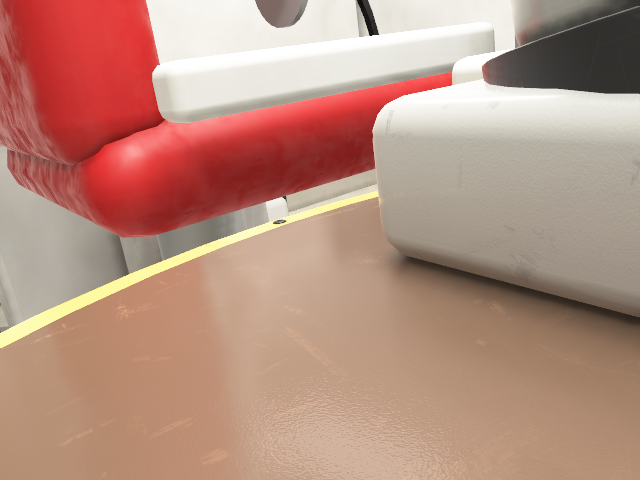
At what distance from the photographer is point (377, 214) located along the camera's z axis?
0.219m

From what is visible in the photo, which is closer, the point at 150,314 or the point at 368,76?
the point at 150,314

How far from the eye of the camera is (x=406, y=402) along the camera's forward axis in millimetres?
101

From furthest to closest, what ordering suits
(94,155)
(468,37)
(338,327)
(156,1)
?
(156,1), (468,37), (94,155), (338,327)

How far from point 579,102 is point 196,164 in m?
0.780

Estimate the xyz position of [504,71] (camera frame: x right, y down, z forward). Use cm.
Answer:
(4.6, -4.2, 13.9)

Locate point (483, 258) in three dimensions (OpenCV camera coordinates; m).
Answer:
(0.040, 0.005, 0.138)

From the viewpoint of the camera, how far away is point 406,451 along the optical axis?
0.089 meters

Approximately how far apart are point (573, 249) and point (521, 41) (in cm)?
7.0

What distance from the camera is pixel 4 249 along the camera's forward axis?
1.780 metres

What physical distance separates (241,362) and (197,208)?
77.3cm

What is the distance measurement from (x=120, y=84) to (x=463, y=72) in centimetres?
50.2

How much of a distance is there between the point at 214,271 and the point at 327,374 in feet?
0.259

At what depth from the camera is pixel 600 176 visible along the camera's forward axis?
0.108m

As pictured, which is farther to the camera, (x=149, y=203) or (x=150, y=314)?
(x=149, y=203)

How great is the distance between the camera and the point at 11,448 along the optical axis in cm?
10.4

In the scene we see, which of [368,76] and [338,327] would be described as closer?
[338,327]

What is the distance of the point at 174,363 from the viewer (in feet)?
0.415

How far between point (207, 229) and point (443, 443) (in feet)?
4.005

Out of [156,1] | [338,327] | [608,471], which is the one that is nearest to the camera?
[608,471]

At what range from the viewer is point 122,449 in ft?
0.325

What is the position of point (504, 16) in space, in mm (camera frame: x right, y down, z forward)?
(1021, -1236, 3083)

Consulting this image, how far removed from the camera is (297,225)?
22.0cm
